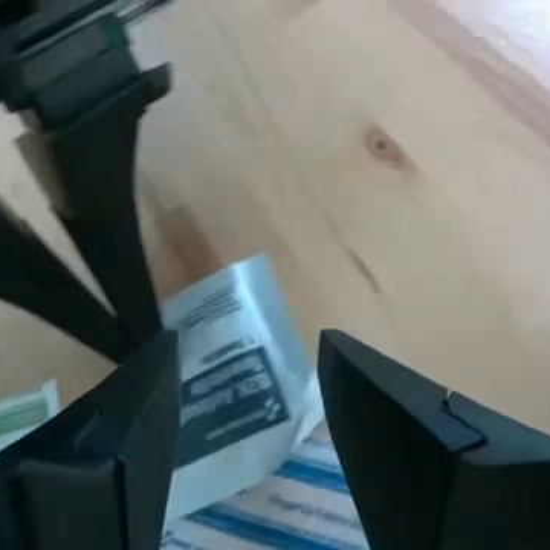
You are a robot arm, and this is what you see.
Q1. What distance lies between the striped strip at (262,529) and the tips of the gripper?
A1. 4.4 cm.

